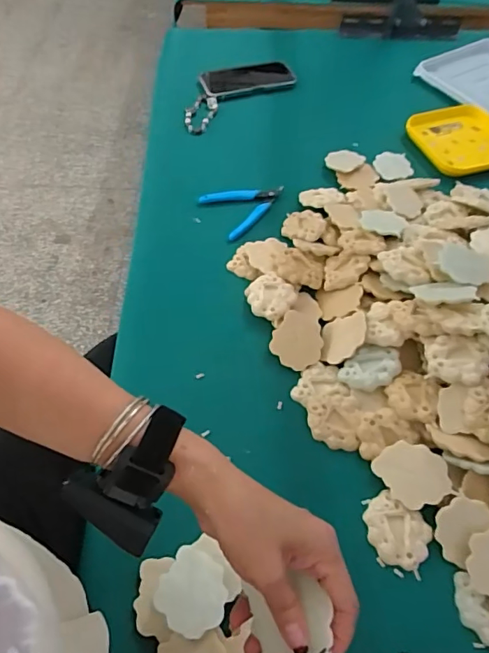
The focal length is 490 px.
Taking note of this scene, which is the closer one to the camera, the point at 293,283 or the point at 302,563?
the point at 302,563

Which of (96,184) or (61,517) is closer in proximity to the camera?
(61,517)

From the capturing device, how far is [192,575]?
0.413 meters

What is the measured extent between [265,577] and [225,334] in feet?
1.077

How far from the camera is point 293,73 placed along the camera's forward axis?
0.901 metres

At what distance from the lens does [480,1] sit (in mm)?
1252

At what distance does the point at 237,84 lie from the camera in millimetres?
881

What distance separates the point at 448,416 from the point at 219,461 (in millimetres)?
281

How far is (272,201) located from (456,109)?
383 millimetres

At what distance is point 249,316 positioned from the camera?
1.934 ft

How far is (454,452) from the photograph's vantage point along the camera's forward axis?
47.6cm

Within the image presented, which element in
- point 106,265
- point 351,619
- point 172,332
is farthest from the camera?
point 106,265

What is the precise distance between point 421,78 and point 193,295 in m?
0.632

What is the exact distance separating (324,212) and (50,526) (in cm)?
51.2

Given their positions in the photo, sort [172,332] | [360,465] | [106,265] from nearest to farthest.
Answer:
[360,465]
[172,332]
[106,265]

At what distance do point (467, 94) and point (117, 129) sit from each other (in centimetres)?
144.1

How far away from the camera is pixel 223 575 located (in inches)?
16.46

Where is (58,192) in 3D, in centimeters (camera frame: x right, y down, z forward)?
(-69.1, -49.5, 174.1)

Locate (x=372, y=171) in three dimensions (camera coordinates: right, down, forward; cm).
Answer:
(18.9, -23.2, 74.0)

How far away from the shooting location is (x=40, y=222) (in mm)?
1644

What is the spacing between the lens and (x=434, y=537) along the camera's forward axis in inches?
18.09

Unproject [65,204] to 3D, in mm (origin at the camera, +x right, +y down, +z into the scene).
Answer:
(-655, -445, 1718)
